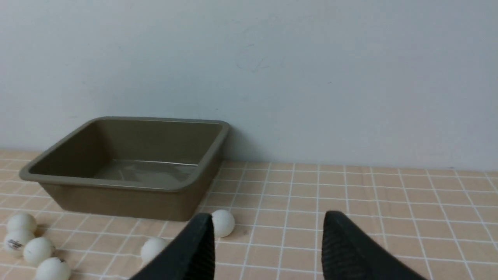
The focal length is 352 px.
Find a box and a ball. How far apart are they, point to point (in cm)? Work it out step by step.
Box: pixel (124, 202), depth ≈ 55.4 cm
Ball: pixel (223, 223), depth ≈ 51.2 cm
Difference in the image plane ≈ 15.9 cm
Depth difference = 55.4 - 51.2 = 4.2 cm
Distance = √(difference in the image plane² + depth difference²) = √(15.9² + 4.2²) = 16.4 cm
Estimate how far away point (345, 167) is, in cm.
67.1
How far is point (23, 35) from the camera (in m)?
0.681
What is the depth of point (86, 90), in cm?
71.9
